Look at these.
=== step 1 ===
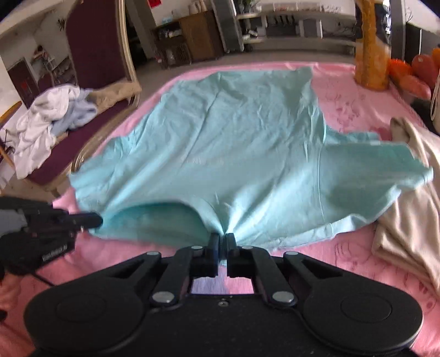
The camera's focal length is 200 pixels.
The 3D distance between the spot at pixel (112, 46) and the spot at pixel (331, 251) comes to 73.5 centimeters.
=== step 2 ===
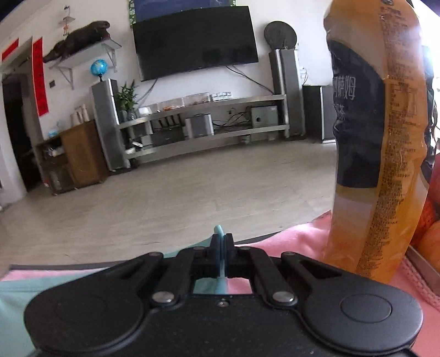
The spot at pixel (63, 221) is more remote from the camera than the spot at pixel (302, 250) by 95.0 centimeters.
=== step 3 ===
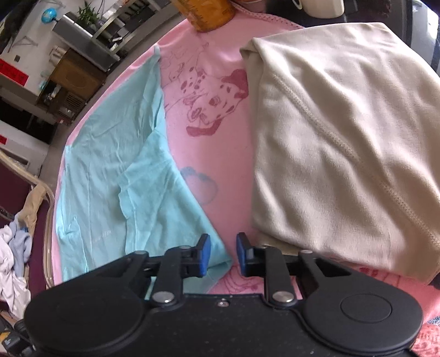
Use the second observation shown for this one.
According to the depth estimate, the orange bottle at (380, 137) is 9.3 centimeters from the camera.
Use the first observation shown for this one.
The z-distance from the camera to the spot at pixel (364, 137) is 22.7 centimeters.
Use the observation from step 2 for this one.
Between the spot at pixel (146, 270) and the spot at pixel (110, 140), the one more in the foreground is the spot at pixel (146, 270).
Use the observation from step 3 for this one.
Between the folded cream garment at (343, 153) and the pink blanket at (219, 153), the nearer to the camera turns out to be the folded cream garment.
